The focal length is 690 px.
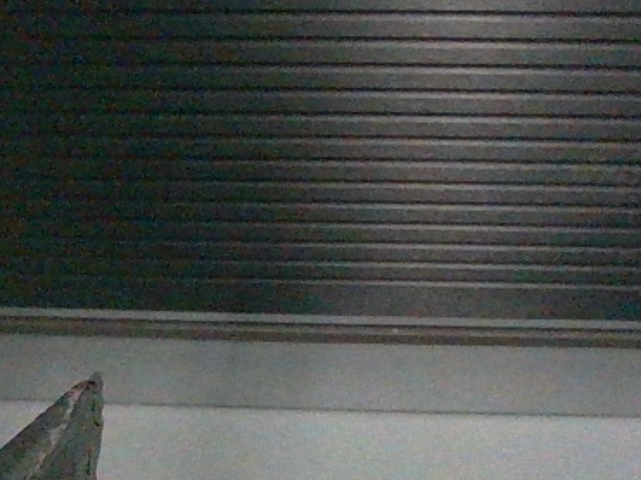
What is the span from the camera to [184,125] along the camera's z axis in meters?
0.64

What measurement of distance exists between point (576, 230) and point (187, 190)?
1.250 feet

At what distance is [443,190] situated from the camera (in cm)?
66.7

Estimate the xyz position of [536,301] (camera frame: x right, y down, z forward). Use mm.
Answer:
(220, 63, 707)

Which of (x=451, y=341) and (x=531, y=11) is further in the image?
(x=451, y=341)

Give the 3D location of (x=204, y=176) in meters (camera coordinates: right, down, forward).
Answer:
(-0.111, -0.060, 0.662)

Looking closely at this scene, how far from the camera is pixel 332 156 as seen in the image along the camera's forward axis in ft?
2.15

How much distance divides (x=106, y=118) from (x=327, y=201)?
22.1 cm

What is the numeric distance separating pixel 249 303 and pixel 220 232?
0.08 meters

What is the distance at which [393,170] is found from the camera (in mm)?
658

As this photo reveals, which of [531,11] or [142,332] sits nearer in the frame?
[531,11]

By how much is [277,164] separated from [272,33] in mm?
122

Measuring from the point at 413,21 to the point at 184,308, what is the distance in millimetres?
364

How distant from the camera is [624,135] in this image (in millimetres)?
629

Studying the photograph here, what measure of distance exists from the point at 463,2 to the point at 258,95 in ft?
0.64

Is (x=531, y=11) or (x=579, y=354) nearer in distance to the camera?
(x=531, y=11)

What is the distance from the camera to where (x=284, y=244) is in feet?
2.28

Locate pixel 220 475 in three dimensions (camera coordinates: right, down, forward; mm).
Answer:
(-115, 272, 794)

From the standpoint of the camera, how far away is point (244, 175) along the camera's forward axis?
2.167ft

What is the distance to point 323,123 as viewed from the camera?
639mm

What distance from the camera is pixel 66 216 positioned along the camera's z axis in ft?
2.24
